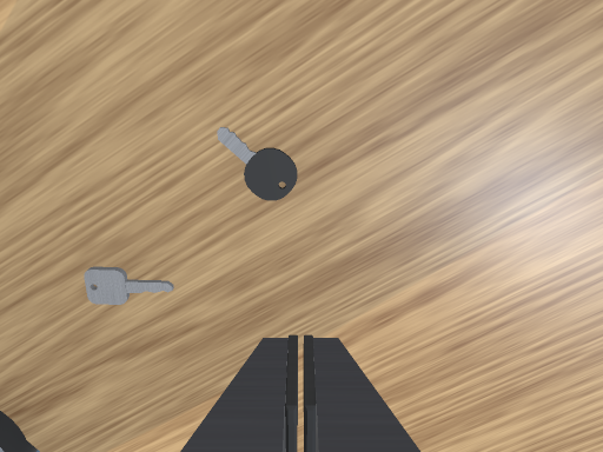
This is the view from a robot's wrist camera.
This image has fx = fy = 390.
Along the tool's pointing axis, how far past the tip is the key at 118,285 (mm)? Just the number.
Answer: 140
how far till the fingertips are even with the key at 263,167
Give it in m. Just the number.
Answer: 0.143
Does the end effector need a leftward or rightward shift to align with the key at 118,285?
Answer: left
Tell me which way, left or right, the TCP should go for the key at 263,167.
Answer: left
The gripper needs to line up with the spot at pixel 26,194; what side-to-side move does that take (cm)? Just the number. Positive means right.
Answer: -14.8
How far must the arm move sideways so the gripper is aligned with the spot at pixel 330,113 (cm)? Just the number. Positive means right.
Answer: +1.5
